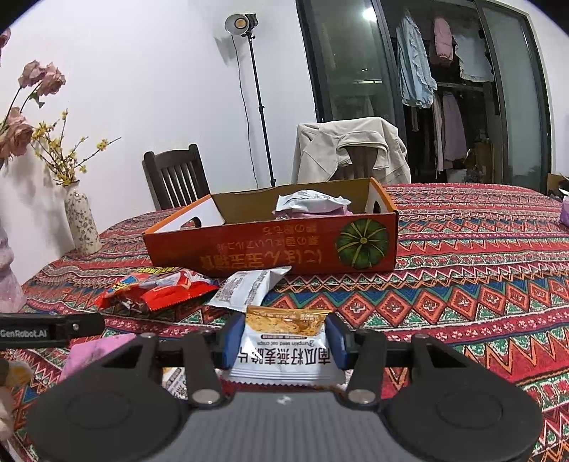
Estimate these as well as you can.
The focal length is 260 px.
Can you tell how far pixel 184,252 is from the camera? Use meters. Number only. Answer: 0.326
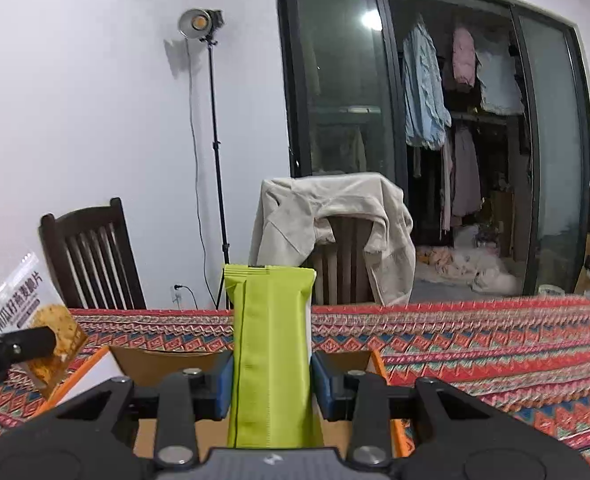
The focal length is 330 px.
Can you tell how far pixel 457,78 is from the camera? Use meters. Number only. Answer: 2.115
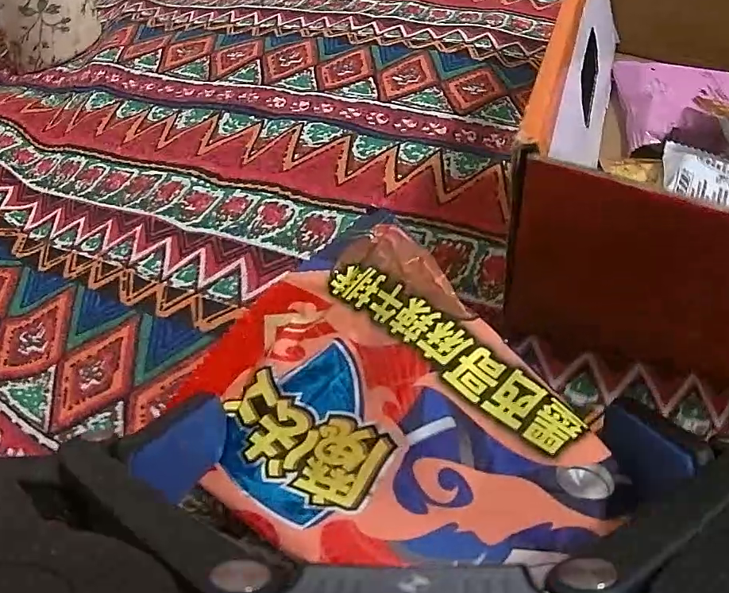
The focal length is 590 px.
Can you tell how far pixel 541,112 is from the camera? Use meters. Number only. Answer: 0.147
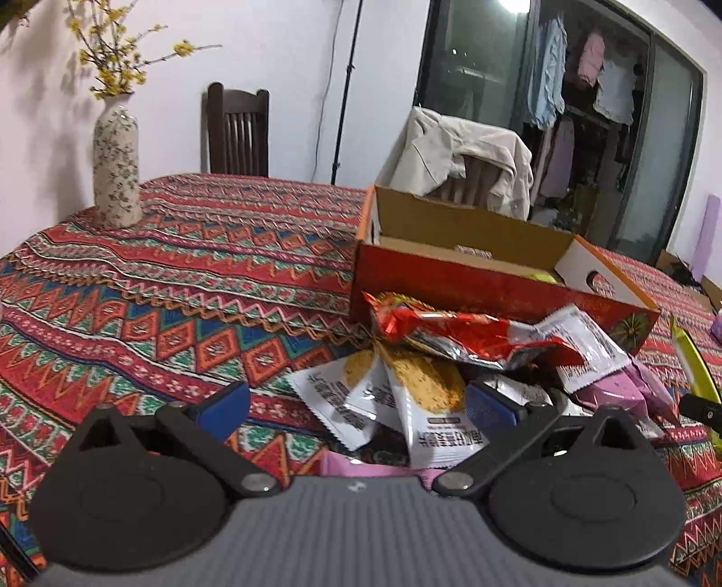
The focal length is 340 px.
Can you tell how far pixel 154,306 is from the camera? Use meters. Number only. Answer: 0.254
